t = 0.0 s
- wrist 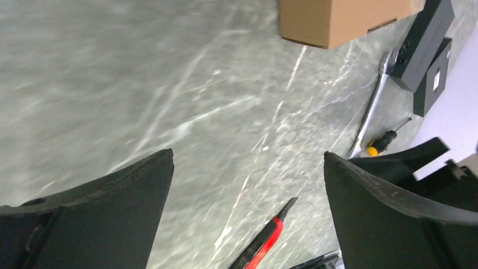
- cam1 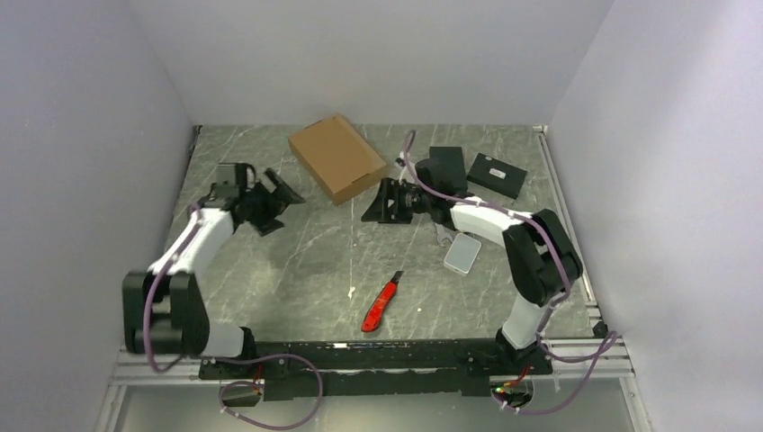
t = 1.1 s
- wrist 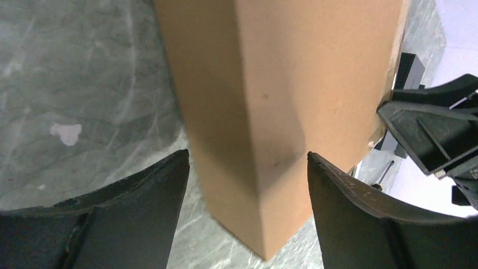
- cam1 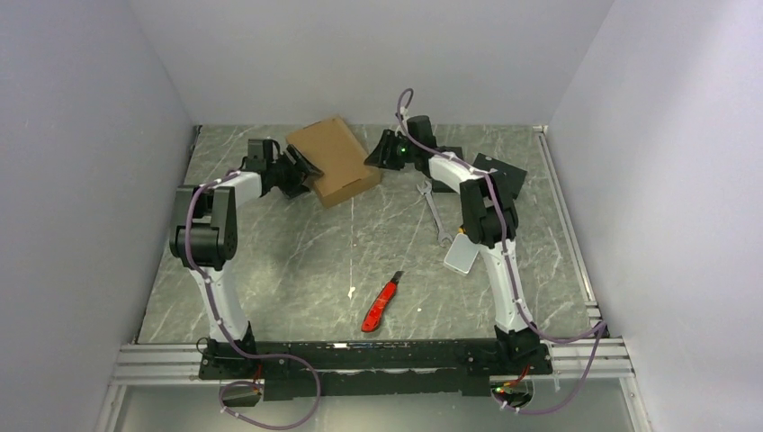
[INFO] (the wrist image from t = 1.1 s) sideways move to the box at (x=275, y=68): 1.3 centimeters right
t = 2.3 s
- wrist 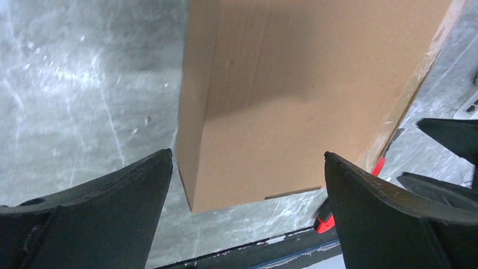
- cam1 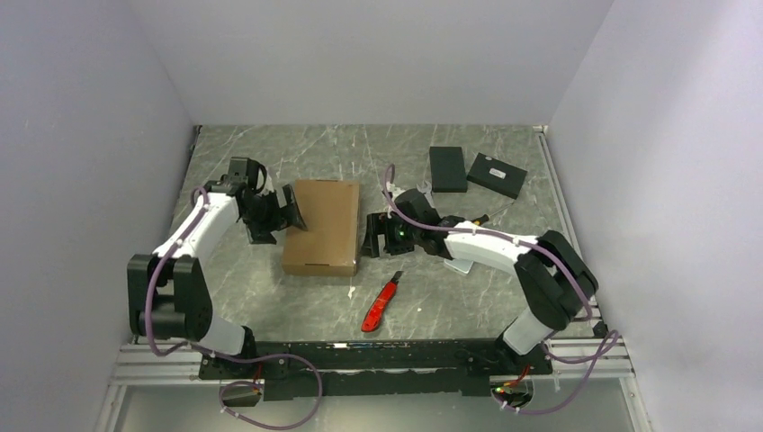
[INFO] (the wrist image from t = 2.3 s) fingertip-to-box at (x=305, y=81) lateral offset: 3.6 centimeters right
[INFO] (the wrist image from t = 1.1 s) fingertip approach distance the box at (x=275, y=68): 1.3 centimeters
